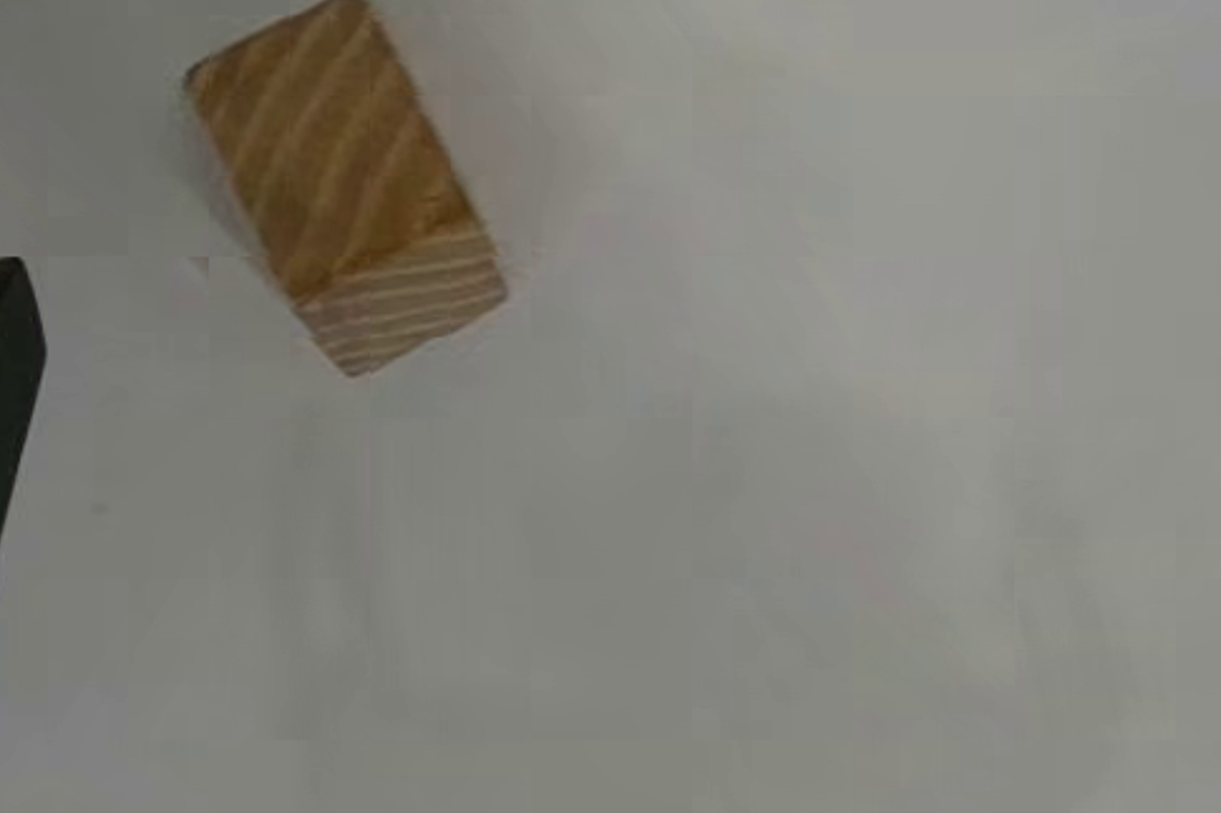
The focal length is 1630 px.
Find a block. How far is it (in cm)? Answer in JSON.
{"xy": [346, 185], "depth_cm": 19.7}
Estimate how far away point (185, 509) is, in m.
0.229
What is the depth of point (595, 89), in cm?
21.8
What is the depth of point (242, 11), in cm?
20.3
